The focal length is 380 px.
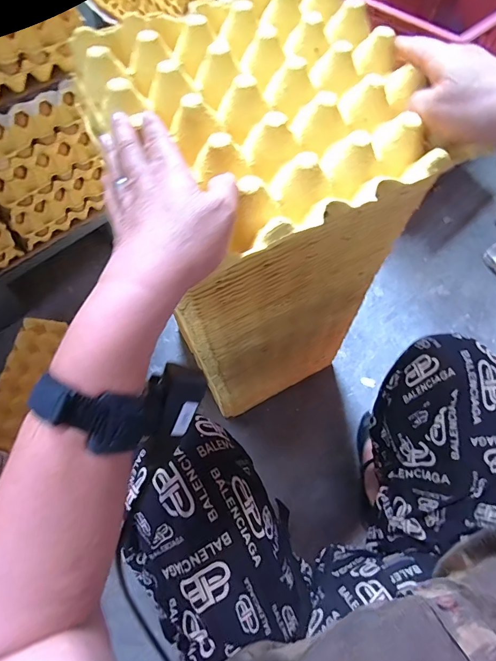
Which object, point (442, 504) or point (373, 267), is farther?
point (373, 267)

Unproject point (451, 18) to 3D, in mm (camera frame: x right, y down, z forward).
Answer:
(642, -983, 1143)

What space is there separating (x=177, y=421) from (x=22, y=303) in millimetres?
893

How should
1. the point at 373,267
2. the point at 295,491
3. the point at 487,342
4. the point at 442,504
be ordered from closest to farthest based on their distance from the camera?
the point at 442,504 → the point at 373,267 → the point at 295,491 → the point at 487,342

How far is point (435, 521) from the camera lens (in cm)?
44.7

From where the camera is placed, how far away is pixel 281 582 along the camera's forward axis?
407 mm

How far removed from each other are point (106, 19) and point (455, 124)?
167.8cm

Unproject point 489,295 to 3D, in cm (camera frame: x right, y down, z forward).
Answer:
(69.9, -10.3, 109.0)

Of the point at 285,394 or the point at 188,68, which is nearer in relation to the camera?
the point at 188,68

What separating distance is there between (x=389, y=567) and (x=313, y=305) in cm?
31.7

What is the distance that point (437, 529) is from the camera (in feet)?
1.46

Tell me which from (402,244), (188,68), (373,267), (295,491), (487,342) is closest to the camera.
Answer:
(188,68)

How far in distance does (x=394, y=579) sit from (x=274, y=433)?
1.616ft

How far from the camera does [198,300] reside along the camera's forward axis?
13.94 inches

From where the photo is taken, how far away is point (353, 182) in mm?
313

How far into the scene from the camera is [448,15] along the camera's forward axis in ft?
3.74

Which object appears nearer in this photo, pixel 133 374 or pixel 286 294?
pixel 133 374

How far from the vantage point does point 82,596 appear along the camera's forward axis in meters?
0.22

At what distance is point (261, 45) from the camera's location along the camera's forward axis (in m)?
0.34

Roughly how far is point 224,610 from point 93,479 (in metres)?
0.24

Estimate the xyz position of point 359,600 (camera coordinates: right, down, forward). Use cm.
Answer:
(11.4, 27.6, 40.4)

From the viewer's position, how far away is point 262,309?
0.46 meters

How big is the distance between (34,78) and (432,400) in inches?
32.45
